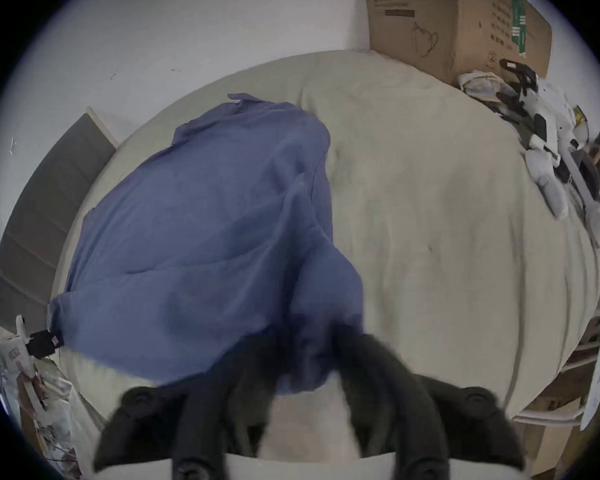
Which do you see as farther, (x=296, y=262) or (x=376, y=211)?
(x=296, y=262)

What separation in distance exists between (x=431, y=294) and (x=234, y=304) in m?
0.167

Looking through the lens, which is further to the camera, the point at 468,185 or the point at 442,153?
the point at 442,153

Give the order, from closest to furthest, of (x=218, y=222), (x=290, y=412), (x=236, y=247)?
(x=290, y=412) → (x=236, y=247) → (x=218, y=222)

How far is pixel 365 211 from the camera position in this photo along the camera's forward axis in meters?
0.154

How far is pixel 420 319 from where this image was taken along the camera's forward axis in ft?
0.348

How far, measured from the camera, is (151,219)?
265 millimetres

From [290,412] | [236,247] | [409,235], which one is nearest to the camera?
[290,412]

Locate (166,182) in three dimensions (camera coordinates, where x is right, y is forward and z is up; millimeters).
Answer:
(-257, 307, 112)

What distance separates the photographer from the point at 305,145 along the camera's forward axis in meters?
0.253

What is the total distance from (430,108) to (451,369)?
0.359 meters

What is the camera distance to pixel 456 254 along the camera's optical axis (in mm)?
120

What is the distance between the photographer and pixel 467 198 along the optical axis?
140 millimetres

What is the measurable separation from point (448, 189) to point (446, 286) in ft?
0.327

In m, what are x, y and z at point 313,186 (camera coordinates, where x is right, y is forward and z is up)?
(0.014, 0.196, 0.056)

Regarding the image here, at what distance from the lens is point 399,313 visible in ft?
0.367

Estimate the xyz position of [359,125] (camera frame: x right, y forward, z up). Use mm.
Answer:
(76, 216, 150)

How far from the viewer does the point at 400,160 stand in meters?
0.176

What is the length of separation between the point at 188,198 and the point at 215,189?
5.2 cm

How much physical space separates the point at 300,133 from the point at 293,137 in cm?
1.5

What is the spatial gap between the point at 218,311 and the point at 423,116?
370 millimetres

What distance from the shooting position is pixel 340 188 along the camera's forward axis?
170mm

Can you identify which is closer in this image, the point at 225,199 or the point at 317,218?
the point at 317,218
